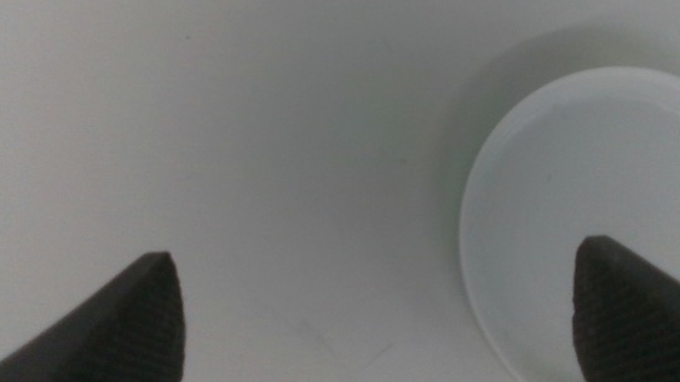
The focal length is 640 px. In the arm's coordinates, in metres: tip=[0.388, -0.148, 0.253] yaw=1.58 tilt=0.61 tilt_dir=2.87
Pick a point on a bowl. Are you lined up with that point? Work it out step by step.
Bowl: pixel (619, 187)
Spot straight below the gripper: (294, 285)
Error right in the picture ≈ 0.184 m
Error up in the picture ≈ 0.048 m
Picture right, in the arm's axes = (cos(yaw), sin(yaw)) = (cos(1.58), sin(1.58)) = (-0.009, 1.000)
Picture up, in the arm's axes = (-sin(yaw), cos(yaw)) = (-1.000, -0.009)
Move = error right * picture right + error up * picture up = 0.184 * (-0.009, 1.000) + 0.048 * (-1.000, -0.009) = (-0.050, 0.184) m
New position = tip + move = (0.388, -0.148) + (-0.050, 0.184) = (0.338, 0.036) m
Distance to move = sqrt((-0.050)^2 + 0.184^2) = 0.191 m
Lined up (within 0.02 m)? 0.191 >= 0.02, so no
